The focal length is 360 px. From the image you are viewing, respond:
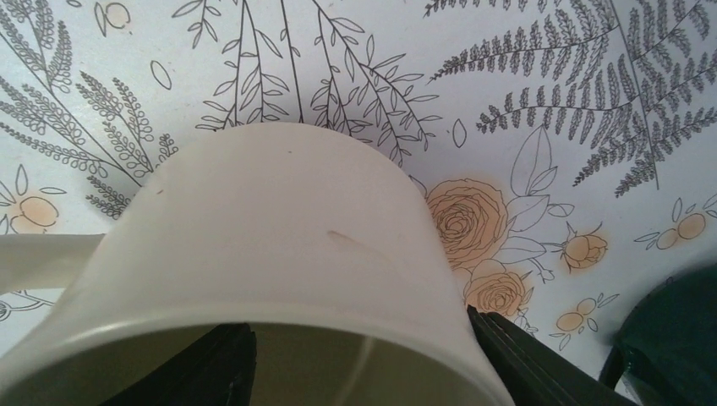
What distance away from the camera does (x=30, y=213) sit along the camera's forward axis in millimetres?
114

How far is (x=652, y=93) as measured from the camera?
0.118 meters

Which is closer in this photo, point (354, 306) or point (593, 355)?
point (354, 306)

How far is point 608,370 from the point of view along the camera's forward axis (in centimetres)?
15.6

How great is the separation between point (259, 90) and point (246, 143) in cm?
3.0

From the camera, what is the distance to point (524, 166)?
0.125 meters

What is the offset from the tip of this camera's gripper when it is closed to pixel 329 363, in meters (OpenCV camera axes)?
(-0.014, 0.029, 0.049)

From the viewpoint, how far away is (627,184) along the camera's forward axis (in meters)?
0.133

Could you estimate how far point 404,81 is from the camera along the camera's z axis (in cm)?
10.8

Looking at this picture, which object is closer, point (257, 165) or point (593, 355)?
point (257, 165)

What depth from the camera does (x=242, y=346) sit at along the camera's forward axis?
0.087 metres

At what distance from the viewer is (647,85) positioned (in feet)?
0.382

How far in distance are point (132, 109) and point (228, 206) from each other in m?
0.067

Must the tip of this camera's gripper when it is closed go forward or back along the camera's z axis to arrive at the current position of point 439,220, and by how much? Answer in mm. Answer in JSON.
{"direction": "forward", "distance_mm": 36}

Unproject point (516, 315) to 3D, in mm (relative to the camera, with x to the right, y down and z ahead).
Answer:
(68, 48, 158)

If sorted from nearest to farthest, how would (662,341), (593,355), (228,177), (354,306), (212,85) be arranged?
(354,306)
(228,177)
(212,85)
(662,341)
(593,355)

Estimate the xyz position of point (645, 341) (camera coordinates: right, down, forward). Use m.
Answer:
(0.123, 0.058, 0.154)

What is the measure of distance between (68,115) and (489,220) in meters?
0.138

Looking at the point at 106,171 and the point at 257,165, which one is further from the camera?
the point at 106,171

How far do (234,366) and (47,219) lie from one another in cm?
8.6

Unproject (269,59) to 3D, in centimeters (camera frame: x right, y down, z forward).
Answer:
(-2.5, -4.1, 10.1)

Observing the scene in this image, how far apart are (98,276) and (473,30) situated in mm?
106

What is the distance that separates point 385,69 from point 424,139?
2.5cm

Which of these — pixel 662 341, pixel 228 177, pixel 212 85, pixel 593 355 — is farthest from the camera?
pixel 593 355

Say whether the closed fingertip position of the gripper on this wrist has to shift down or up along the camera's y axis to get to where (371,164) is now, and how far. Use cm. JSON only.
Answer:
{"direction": "up", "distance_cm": 4.4}

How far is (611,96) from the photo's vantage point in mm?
117

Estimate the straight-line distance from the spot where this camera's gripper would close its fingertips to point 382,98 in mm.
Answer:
68
